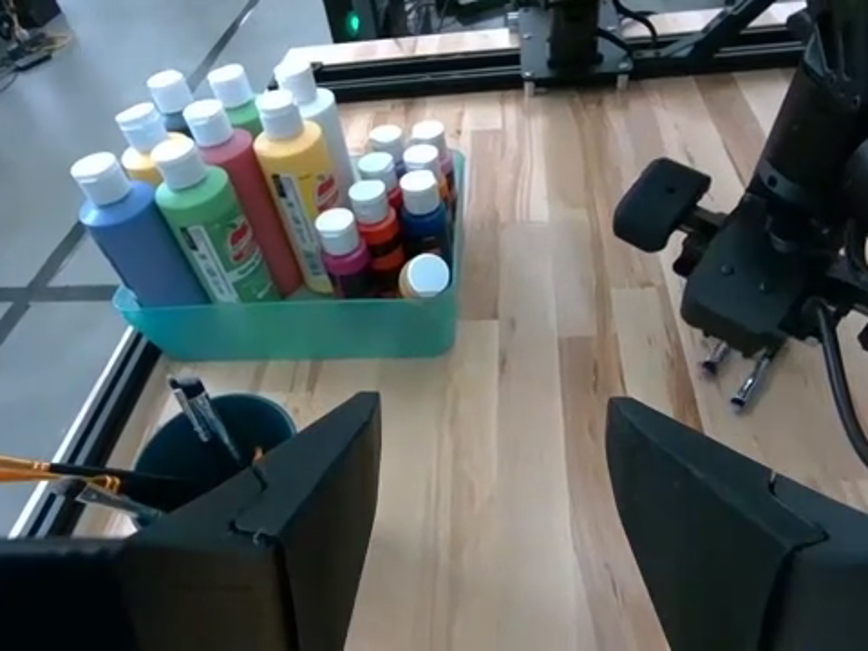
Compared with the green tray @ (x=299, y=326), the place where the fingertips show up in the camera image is lower.
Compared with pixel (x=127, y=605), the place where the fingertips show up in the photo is higher.
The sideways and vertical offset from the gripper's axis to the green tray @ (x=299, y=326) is 0.12 meters to the left and 0.09 meters down.
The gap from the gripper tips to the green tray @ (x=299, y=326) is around 0.33 meters.
